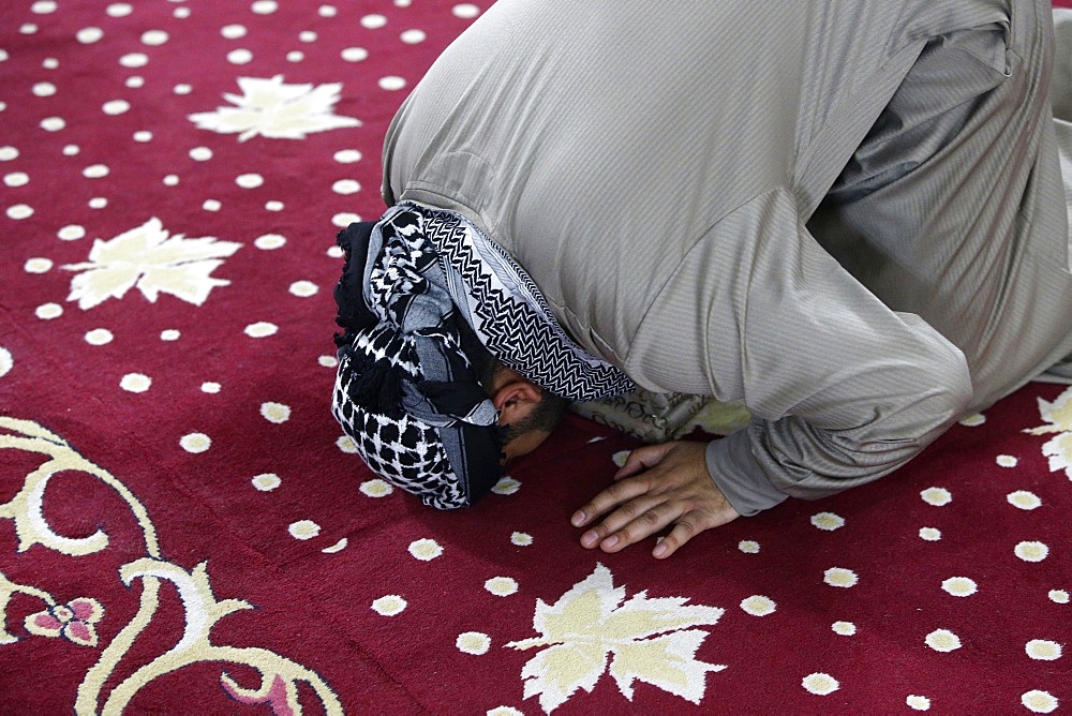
What's the camera depth reading for the sleeve cuff?
1.88 m

